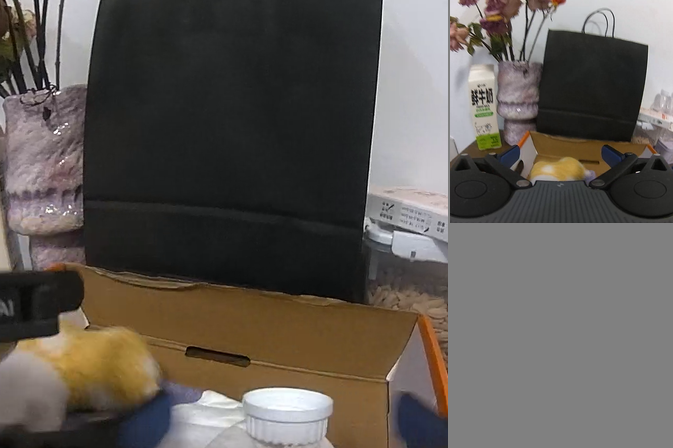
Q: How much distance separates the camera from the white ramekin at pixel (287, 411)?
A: Looks like 133 mm.
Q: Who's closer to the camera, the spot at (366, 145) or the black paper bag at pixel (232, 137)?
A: The spot at (366, 145) is the nearer one.
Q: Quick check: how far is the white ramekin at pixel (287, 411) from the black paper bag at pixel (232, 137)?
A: The distance is about 212 mm.
